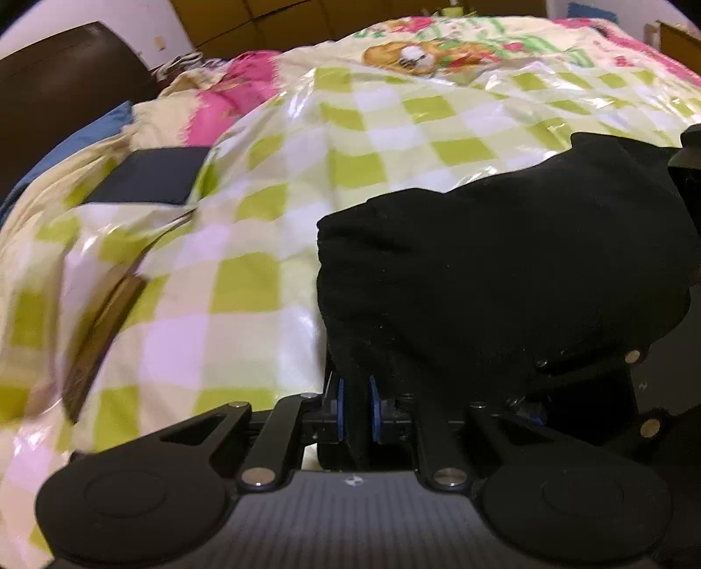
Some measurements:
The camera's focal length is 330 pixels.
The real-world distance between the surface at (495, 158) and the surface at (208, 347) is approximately 284 millimeters.
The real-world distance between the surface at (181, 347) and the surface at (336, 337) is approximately 119 millimeters.
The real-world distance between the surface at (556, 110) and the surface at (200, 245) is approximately 403 millimeters.
